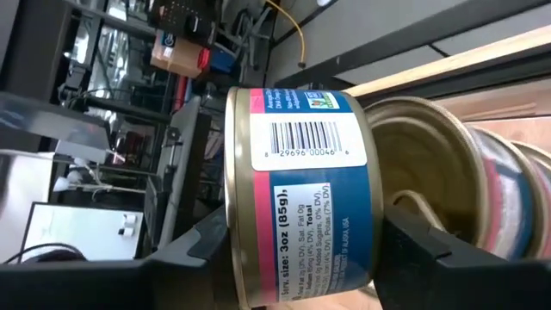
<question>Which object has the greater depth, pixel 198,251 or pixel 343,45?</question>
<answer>Pixel 343,45</answer>
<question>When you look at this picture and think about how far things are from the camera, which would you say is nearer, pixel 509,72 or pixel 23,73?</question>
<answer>Pixel 509,72</answer>
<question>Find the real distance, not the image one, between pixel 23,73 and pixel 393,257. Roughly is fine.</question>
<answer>About 323 centimeters</answer>
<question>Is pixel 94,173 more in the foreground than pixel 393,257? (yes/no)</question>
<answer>No</answer>
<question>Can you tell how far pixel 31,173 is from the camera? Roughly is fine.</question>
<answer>About 245 centimeters</answer>
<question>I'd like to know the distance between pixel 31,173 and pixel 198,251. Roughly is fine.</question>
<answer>About 325 centimeters</answer>
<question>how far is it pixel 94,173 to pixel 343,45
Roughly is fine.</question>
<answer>About 250 centimeters</answer>
